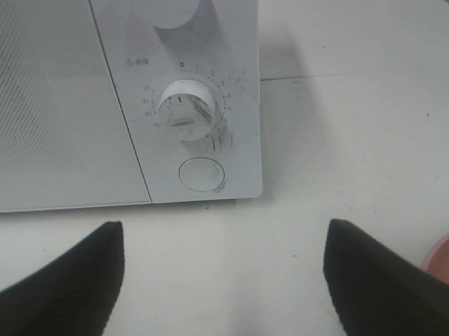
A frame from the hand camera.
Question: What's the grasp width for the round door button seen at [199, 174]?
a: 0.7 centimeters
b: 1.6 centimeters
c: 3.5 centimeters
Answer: c

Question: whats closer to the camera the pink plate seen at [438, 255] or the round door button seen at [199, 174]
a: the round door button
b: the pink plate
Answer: b

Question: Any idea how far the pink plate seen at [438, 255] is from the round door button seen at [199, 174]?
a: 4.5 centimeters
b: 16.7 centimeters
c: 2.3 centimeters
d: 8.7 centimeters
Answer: b

